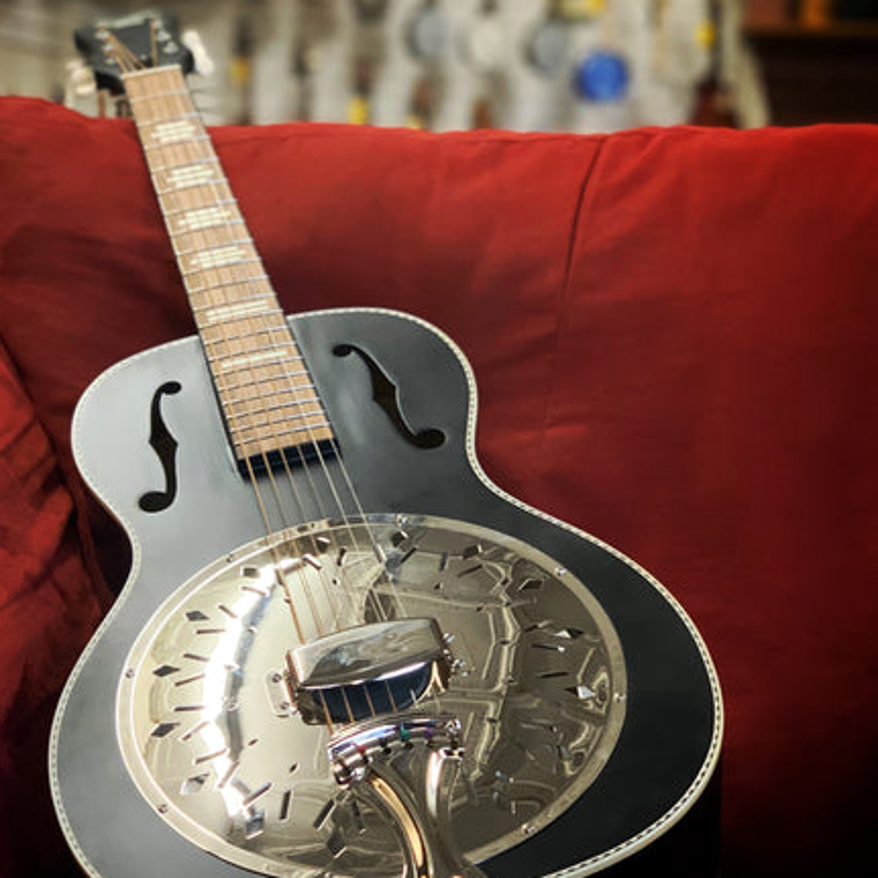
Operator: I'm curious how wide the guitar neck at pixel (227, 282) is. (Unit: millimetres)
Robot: approx. 56 mm
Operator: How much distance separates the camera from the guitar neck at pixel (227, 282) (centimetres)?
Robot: approx. 151 cm
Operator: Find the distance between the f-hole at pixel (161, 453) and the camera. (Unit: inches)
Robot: approx. 56 in
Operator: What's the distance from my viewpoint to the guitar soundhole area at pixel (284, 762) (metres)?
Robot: approx. 1.19 m
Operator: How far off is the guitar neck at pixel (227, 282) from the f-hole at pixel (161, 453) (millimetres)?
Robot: approx. 153 mm
